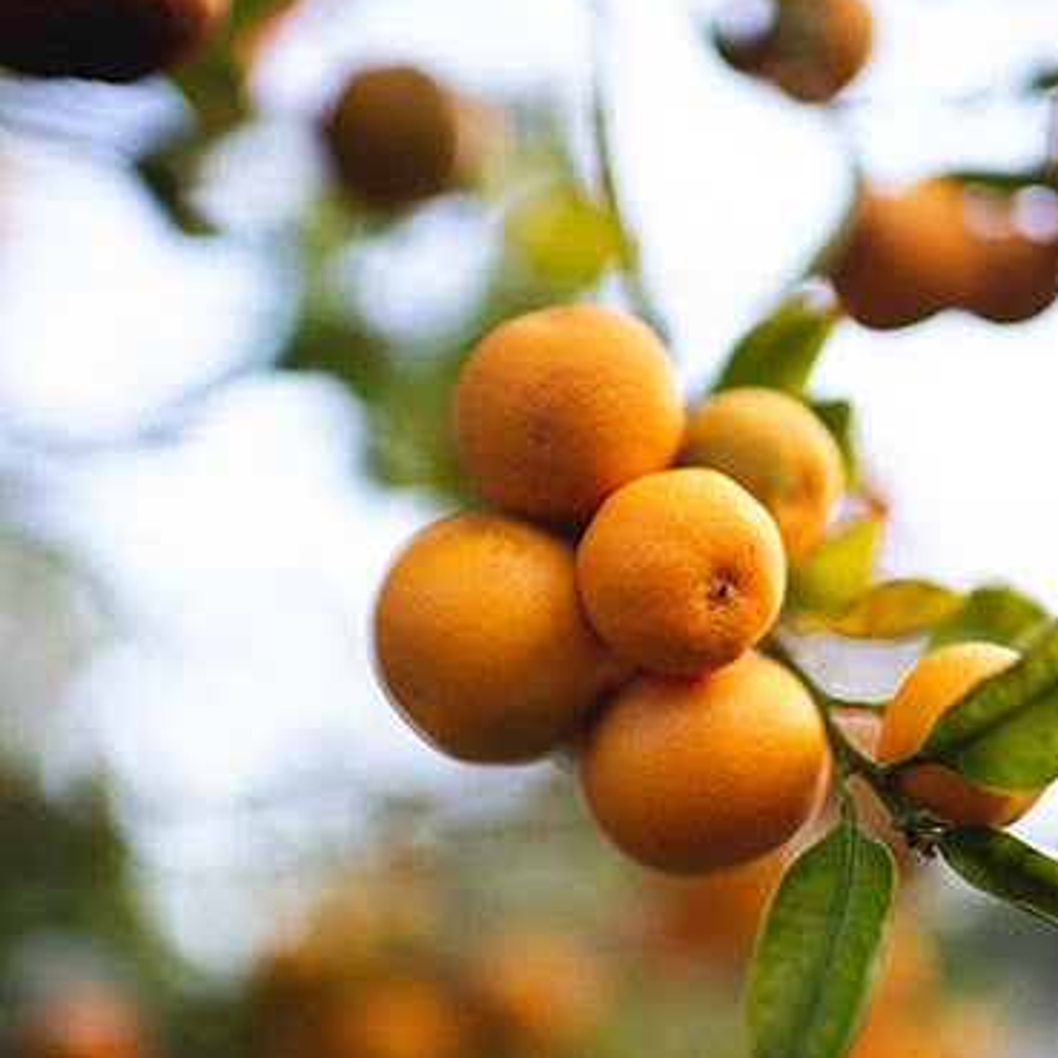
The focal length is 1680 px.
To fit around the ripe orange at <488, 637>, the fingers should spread 49 mm.
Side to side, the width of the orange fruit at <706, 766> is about 47 mm.
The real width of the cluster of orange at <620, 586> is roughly 91 mm.
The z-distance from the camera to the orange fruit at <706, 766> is 313 mm.
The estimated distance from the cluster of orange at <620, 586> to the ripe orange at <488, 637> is 27 mm.
